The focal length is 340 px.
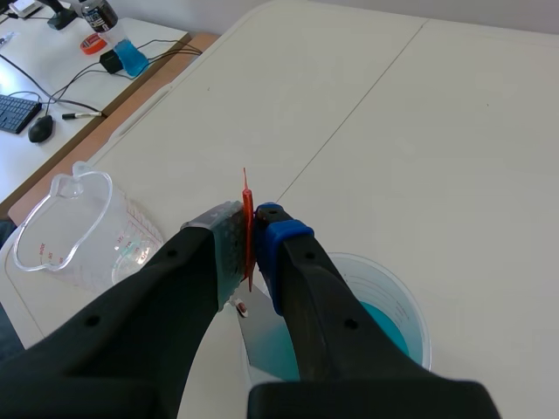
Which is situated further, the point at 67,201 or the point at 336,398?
the point at 67,201

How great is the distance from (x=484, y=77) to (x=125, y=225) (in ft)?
1.19

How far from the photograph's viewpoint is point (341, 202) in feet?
1.02

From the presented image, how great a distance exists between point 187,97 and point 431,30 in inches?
12.34

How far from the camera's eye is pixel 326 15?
465 millimetres

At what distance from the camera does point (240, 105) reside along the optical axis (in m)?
0.42

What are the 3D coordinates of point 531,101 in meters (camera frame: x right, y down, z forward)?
(0.226, -0.097, 0.308)

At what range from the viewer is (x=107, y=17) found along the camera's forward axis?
83.0cm

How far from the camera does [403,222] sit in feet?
0.94

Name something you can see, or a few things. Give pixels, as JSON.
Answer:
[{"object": "blue liquid", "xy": [384, 326]}, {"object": "plate", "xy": [263, 341]}]

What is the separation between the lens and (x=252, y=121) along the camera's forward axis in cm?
39.8

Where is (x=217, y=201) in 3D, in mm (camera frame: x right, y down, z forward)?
(-68, -7, 352)

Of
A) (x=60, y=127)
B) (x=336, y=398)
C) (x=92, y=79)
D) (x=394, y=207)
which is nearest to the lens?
(x=336, y=398)

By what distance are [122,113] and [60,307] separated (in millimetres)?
682

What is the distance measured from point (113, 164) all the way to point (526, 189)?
1.437 ft

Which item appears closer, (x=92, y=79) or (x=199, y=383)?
(x=199, y=383)

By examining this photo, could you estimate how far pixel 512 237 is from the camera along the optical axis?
25.4 centimetres

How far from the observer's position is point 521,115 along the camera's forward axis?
0.995ft
